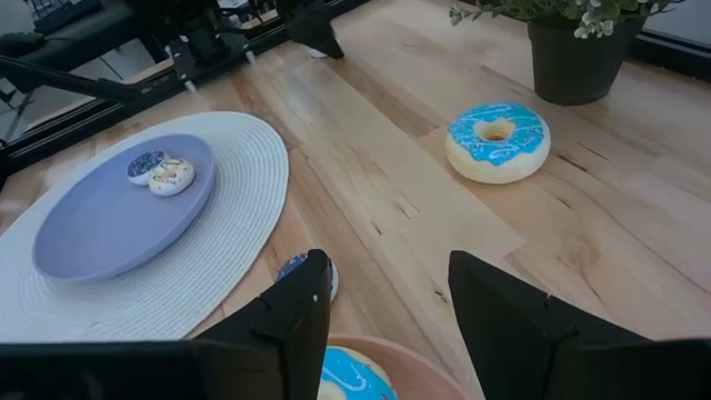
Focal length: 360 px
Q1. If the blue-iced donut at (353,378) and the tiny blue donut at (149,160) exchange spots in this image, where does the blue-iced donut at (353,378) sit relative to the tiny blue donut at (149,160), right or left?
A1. left

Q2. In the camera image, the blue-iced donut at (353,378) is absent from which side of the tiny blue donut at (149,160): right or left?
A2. left

